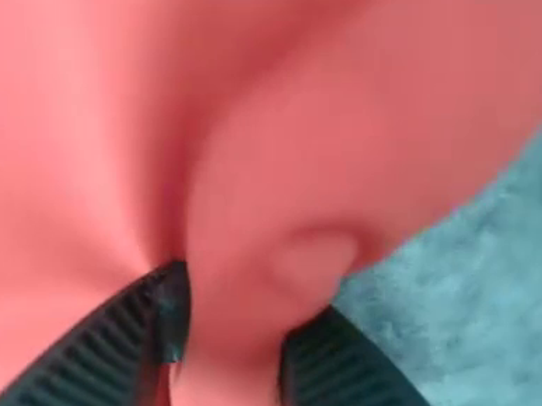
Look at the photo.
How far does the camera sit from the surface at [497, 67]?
4.7 inches or so.
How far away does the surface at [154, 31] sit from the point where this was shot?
4.7 inches from the camera.
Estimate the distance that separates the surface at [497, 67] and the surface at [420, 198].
Approximately 1.2 inches.
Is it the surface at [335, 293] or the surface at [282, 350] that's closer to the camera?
The surface at [282, 350], it seems.
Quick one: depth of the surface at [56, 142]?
It's 5.1 inches away.
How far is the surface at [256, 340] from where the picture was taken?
Depth: 4.8 inches.
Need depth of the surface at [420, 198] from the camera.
5.1 inches.
